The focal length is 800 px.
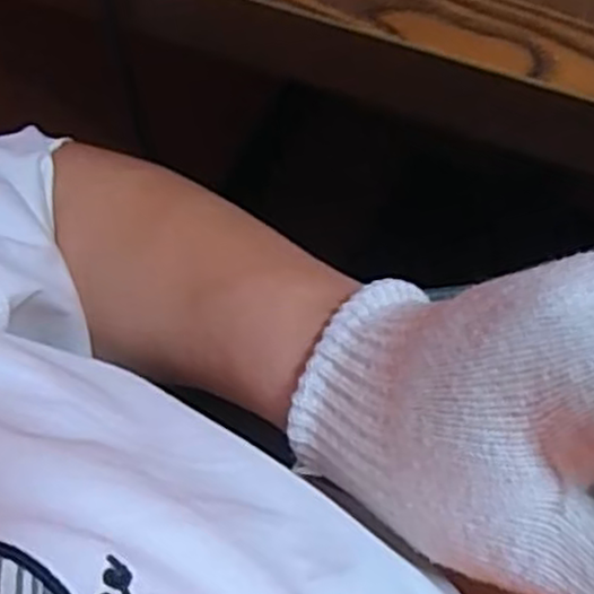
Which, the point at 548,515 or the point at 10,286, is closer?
the point at 548,515

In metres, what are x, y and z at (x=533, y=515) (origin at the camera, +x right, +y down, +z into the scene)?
(0.055, 0.051, 0.186)

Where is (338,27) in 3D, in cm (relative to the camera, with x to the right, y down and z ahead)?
(1.7, -11.2, 32.7)

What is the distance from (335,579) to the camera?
0.20 meters

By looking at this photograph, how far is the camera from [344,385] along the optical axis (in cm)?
22.9

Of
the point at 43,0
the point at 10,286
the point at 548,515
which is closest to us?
the point at 548,515

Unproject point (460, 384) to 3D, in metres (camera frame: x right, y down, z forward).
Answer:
(0.038, 0.020, 0.185)

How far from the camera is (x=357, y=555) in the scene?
8.21 inches

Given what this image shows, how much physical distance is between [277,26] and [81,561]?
0.25 meters

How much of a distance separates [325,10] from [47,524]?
9.28 inches

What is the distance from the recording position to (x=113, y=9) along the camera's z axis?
0.38 metres

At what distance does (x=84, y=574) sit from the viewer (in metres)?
0.17

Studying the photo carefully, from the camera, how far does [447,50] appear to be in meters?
0.32

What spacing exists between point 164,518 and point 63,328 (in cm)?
12.2

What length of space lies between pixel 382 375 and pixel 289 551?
50 mm

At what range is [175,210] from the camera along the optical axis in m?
0.33

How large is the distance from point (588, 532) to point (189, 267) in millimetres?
171

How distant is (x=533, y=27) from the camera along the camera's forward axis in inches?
12.48

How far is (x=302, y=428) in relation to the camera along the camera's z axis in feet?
0.79

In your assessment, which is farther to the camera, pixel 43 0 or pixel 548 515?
pixel 43 0

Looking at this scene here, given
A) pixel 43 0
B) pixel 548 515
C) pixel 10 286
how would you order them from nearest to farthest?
pixel 548 515, pixel 10 286, pixel 43 0

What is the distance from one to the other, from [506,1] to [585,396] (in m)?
0.22
